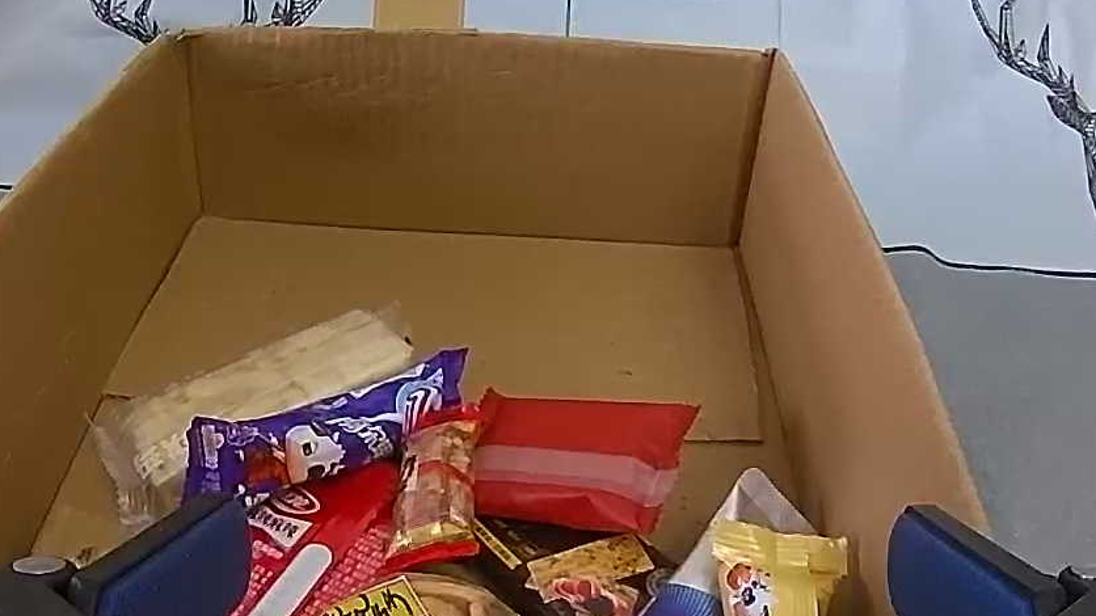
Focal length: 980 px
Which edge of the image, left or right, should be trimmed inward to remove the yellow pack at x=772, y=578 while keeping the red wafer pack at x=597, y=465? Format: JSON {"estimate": "right"}
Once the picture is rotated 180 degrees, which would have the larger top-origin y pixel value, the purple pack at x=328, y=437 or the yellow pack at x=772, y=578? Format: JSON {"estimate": "the purple pack"}
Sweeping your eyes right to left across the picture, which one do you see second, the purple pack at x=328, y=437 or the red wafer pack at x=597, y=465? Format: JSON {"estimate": "the purple pack"}
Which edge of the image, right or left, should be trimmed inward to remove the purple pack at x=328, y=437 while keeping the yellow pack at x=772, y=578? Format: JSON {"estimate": "left"}
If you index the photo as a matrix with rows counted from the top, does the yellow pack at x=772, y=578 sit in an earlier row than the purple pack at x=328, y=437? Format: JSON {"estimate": "no"}
